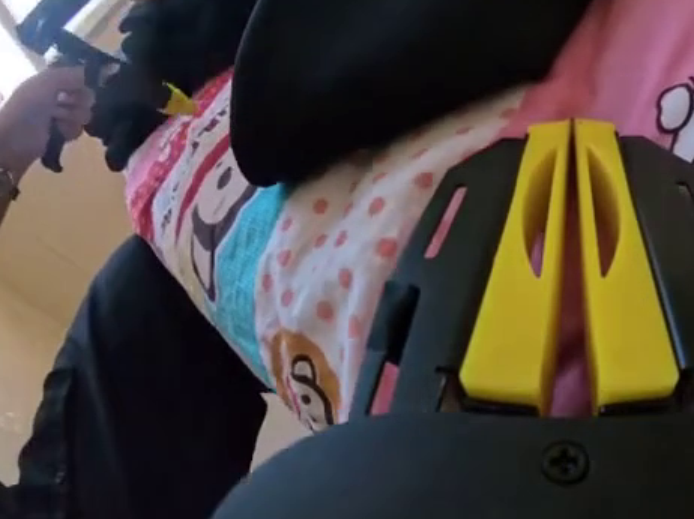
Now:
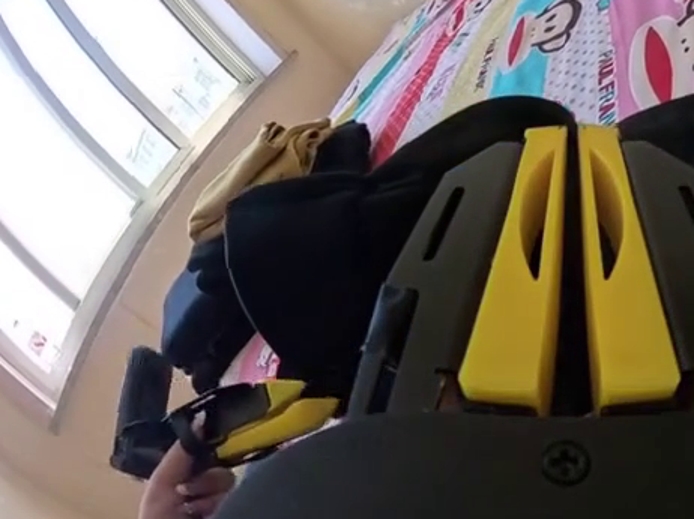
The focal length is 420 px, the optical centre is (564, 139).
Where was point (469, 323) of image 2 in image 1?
on the gripper
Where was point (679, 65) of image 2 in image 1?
out of view
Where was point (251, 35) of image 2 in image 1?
out of view
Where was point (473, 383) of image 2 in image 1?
on the gripper
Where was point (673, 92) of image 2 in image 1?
out of view
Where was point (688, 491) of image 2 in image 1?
on the gripper
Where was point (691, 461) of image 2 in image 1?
on the gripper
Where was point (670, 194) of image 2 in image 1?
on the gripper
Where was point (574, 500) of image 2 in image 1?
on the gripper
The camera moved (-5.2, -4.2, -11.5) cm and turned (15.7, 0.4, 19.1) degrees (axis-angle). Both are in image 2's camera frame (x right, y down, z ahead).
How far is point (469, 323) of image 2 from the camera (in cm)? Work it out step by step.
In image 1: it moves with the camera, so can't triangulate
Depth by eye ≈ 6.8 cm
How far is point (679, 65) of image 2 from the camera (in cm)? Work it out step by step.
In image 1: out of view, so can't triangulate
Depth by eye ≈ 42.2 cm
